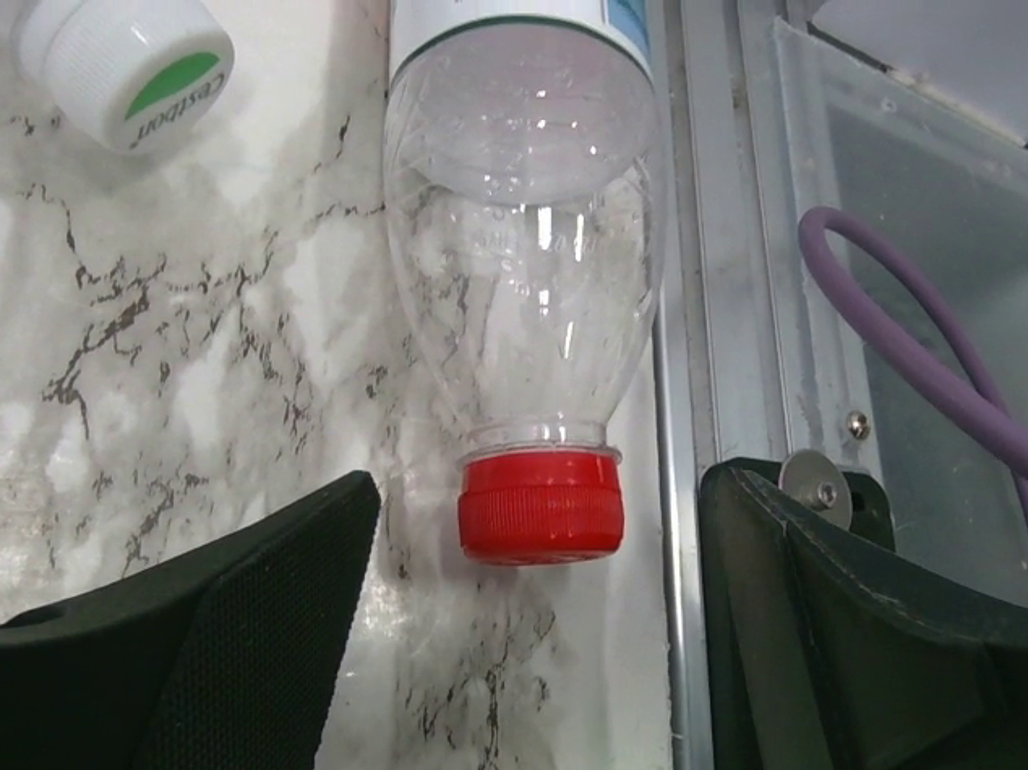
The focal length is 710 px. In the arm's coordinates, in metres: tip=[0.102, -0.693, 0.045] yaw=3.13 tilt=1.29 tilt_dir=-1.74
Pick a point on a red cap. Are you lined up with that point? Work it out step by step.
Red cap: pixel (540, 506)
Where the gripper would land if it went straight down: (544, 485)
Offset right in the picture ≈ -0.009 m
Offset up in the picture ≈ -0.009 m
Picture right, in the arm's axes = (cos(yaw), sin(yaw)) = (cos(3.13), sin(3.13)) = (-1.000, 0.012)
Picture up, in the arm's axes = (-sin(yaw), cos(yaw)) = (-0.012, -1.000)
Move = offset right · picture right + offset up · picture up = -0.009 · (-1.000, 0.012) + (-0.009) · (-0.012, -1.000) = (0.009, 0.009) m
New position = tip + move = (0.102, -0.693) + (0.009, 0.009) = (0.111, -0.684) m
Distance to move = √(0.009² + 0.009²) = 0.013 m
Lined up (within 0.02 m)? 0.013 < 0.02, so yes
